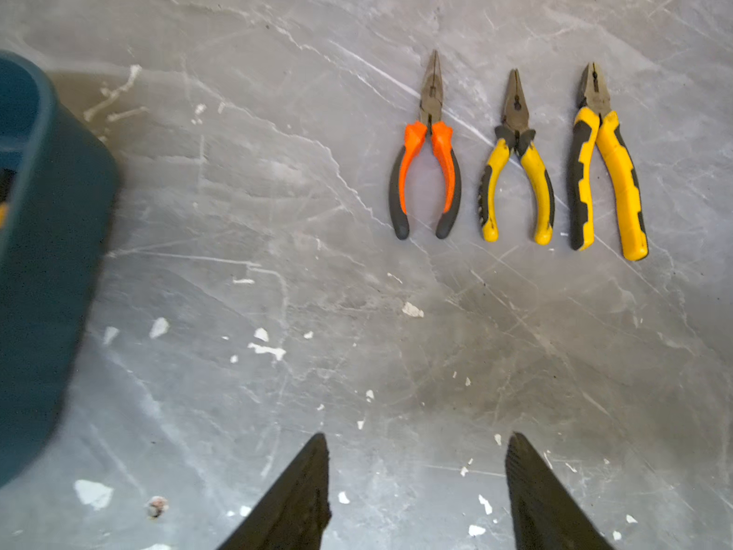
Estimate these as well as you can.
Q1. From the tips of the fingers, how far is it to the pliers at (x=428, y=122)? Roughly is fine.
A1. 24 cm

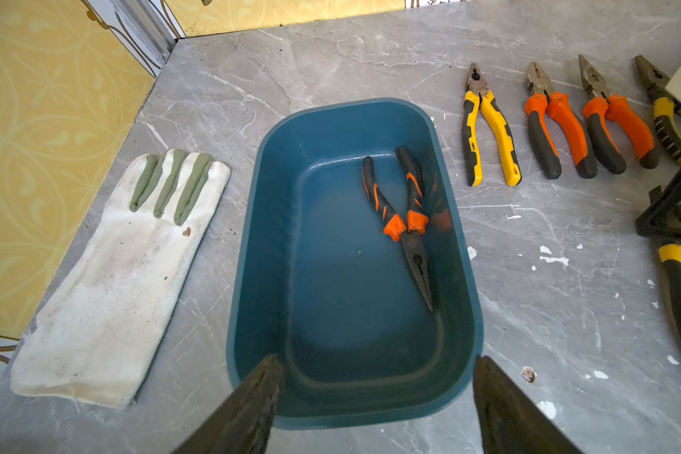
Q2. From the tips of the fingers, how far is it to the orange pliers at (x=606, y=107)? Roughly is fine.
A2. 35 cm

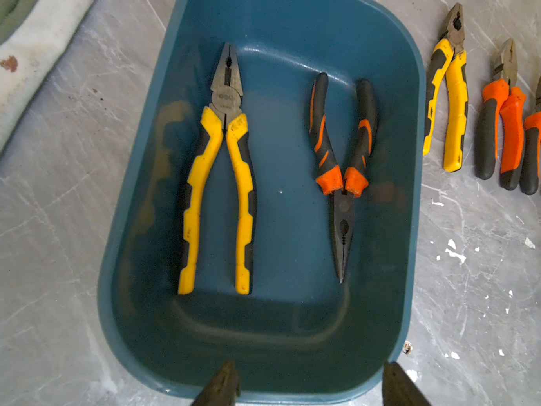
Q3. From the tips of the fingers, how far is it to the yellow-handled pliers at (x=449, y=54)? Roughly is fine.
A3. 31 cm

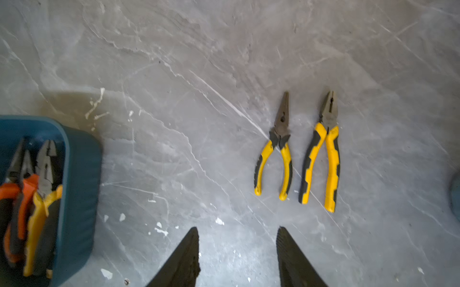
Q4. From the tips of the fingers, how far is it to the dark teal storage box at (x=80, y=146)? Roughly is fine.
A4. 28 cm

